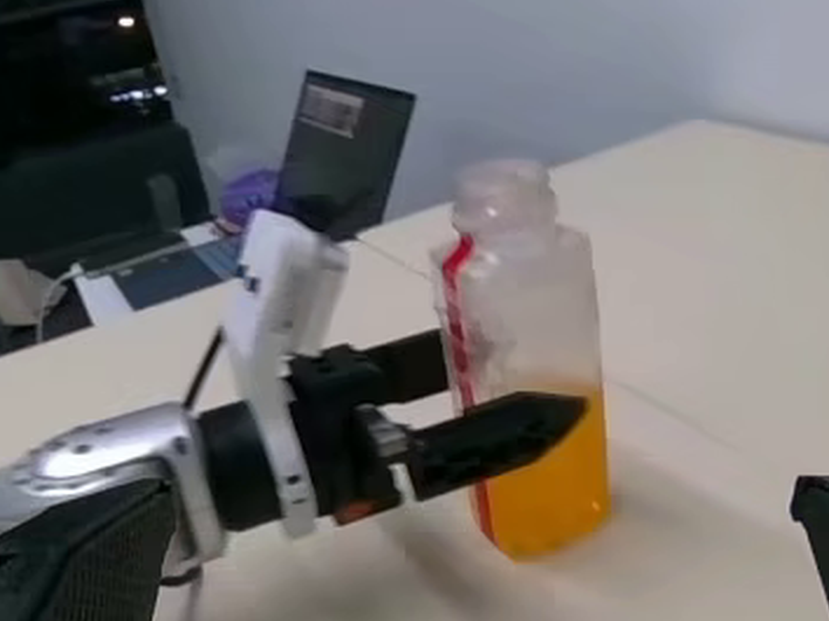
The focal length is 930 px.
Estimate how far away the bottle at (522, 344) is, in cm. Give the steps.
Physical span: about 15.7 cm
Edges: (501, 163), (547, 552)
Apparent span = sqrt((547 - 501)^2 + (552 - 163)^2) = 392 px
Depth = focal length * physical span / apparent span = 930 * 15.7 / 392 = 37.2 cm
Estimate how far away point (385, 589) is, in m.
0.384
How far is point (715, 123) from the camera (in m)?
0.813
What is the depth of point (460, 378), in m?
0.371
